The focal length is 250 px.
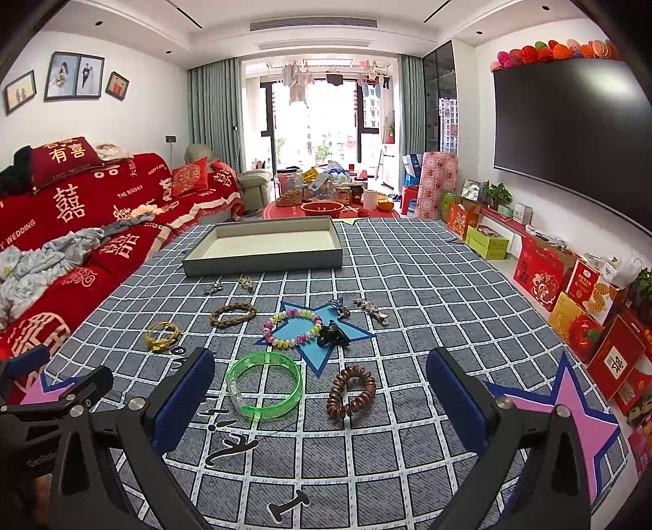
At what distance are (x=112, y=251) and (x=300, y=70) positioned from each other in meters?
4.150

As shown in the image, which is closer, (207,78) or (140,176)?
(140,176)

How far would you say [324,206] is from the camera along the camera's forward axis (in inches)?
44.04

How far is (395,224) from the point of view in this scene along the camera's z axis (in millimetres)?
659

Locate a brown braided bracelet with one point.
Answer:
[232, 315]

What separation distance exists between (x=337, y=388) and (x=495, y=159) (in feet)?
8.701

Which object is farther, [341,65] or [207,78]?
[341,65]

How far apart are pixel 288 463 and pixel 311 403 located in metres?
0.064

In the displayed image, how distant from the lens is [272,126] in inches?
162.63

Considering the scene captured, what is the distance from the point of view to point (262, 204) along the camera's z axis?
273.4 cm

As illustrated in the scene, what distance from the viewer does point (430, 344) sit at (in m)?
0.265

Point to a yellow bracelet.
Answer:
(162,335)

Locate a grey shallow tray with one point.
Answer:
(261, 260)

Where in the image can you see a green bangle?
[265,385]

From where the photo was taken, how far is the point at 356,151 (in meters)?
4.429

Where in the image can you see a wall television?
[570, 134]

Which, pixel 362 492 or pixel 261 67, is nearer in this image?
pixel 362 492

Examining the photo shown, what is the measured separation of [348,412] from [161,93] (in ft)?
11.624

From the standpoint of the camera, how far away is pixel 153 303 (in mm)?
353

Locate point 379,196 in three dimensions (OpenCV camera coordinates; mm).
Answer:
(334, -452, 1309)

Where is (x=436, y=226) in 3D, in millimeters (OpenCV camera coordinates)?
(329, -145, 639)

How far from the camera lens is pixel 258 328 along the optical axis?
30.3 cm

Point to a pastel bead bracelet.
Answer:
[292,328]
